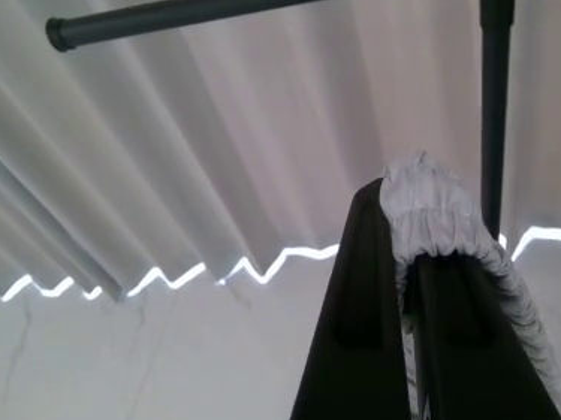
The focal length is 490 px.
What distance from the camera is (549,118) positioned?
106.7 cm

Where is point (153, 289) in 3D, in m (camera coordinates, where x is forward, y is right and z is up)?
(1.689, -0.413, -0.265)

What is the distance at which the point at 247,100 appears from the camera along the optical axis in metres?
1.212

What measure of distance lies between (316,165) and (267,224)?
0.306m

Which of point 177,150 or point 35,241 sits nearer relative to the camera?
point 177,150

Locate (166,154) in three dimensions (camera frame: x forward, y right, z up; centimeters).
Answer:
(135.4, -29.7, 14.7)

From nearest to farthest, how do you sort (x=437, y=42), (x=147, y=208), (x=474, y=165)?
(x=437, y=42) < (x=474, y=165) < (x=147, y=208)

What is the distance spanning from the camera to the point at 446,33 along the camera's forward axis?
980 mm

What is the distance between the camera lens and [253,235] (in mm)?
1527

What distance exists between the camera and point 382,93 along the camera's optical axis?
3.794ft

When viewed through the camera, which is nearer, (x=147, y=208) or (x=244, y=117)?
(x=244, y=117)

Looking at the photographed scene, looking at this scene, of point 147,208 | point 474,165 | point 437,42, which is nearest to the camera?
point 437,42

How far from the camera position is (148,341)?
1541mm

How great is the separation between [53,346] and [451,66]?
145.9 cm

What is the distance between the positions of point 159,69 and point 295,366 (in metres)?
0.822

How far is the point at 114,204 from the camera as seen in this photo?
59.30 inches

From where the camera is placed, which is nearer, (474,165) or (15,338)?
(474,165)

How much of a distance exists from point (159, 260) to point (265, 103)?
709mm

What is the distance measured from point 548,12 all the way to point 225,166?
872 millimetres

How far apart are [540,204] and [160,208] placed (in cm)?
109.1

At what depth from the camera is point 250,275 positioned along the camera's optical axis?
5.260 ft

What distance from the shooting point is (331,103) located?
1.152 m

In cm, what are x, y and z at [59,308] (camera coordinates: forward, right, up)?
(175.9, -73.7, -33.5)
